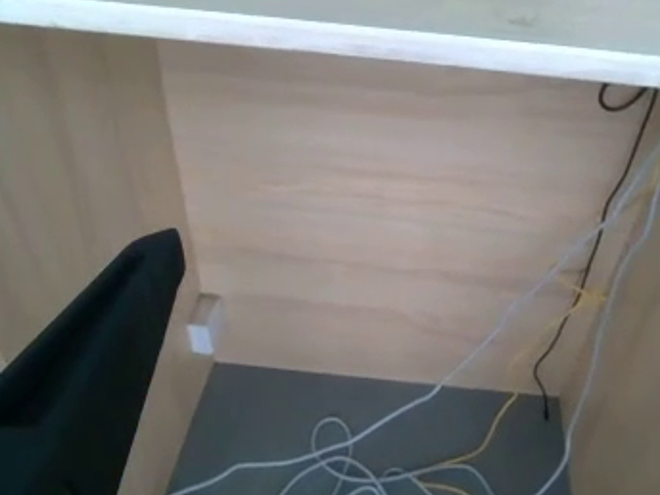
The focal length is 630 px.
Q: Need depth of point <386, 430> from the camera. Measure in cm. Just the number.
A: 124.4
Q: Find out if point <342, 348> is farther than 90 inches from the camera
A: nope
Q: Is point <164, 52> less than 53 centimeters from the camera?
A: nope
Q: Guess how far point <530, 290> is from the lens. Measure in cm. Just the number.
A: 111.2
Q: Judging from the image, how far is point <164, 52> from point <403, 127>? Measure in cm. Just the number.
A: 35.8
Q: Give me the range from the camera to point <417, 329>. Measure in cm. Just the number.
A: 123.1
